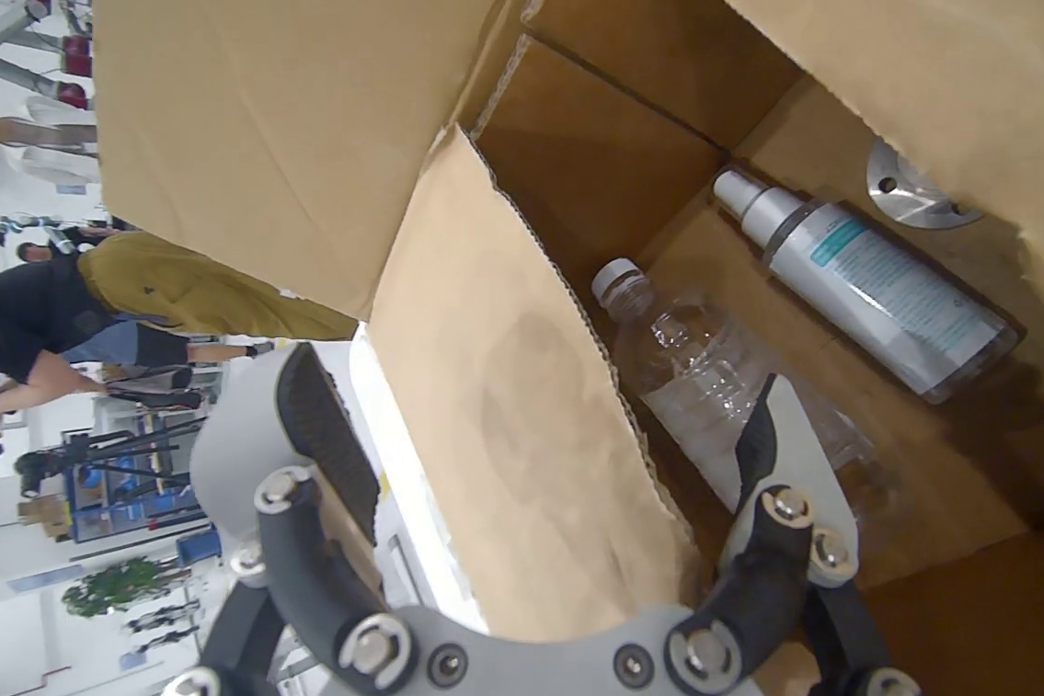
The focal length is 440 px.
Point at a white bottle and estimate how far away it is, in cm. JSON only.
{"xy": [904, 313], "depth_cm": 16.5}
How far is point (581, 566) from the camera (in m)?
0.13
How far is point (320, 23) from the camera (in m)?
0.13
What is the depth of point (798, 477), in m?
0.09
